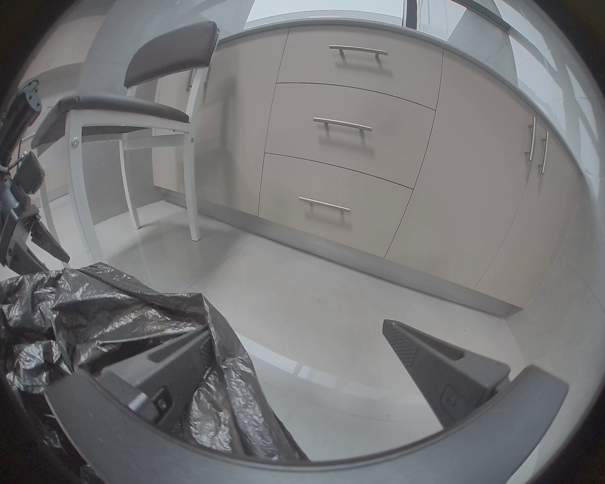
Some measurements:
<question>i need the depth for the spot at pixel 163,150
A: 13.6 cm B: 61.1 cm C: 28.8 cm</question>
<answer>B: 61.1 cm</answer>
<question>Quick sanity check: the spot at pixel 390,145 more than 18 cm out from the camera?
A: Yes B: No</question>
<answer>A: Yes</answer>
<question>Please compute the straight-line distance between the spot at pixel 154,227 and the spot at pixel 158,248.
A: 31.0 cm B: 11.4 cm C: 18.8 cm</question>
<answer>C: 18.8 cm</answer>
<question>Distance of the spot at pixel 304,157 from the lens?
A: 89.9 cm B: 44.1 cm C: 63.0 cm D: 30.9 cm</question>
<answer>B: 44.1 cm</answer>
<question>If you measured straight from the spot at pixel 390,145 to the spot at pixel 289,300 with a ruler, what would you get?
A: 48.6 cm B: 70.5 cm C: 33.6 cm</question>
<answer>A: 48.6 cm</answer>
